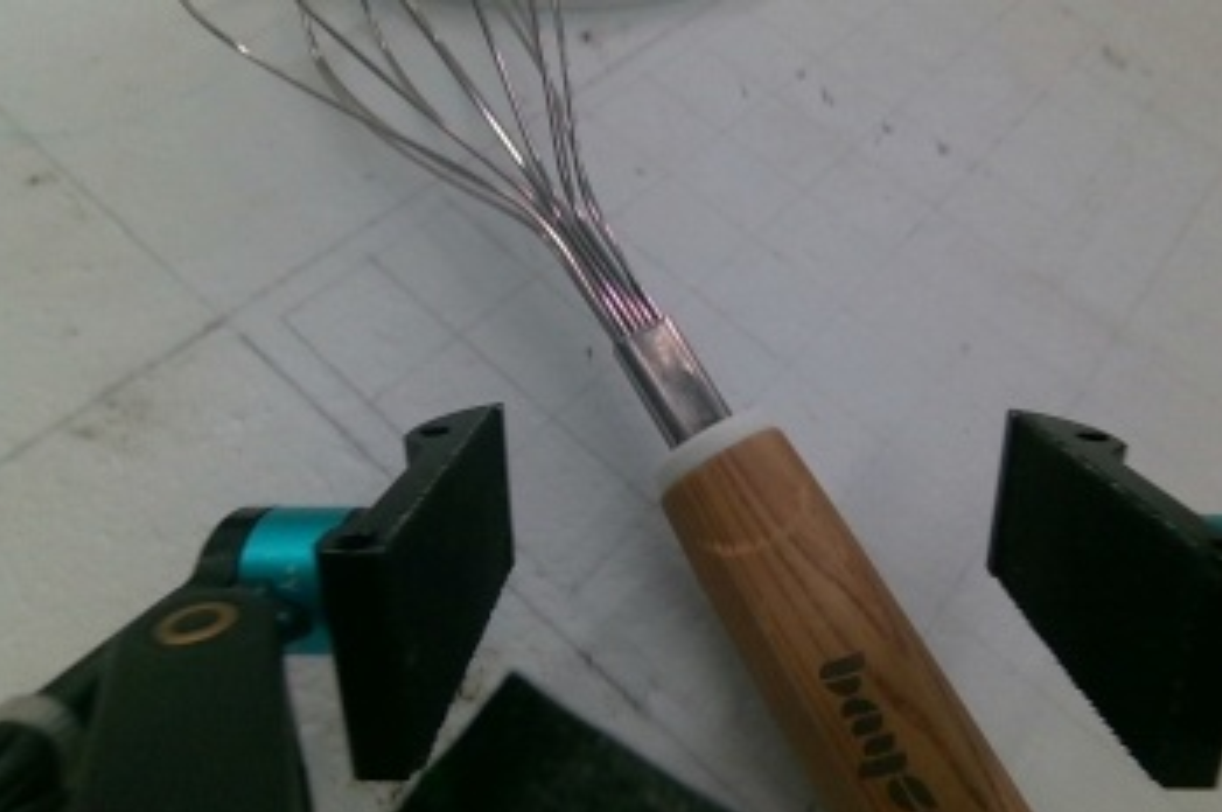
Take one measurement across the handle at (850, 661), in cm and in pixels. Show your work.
True size ≈ 2.3 cm
Edges: (772, 711), (911, 623)
Size in the image = sqrt((911 - 772)^2 + (711 - 623)^2) = 165 px
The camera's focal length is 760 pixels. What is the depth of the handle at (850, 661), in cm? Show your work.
Distance = focal length * true size / size in the image = 760 * 2.3 / 165 = 10.6 cm
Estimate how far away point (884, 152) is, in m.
0.18
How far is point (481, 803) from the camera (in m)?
0.11
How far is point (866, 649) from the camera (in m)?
0.10
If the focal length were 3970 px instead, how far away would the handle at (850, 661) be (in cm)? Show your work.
Distance = focal length * true size / size in the image = 3970 * 2.3 / 165 = 55.3 cm
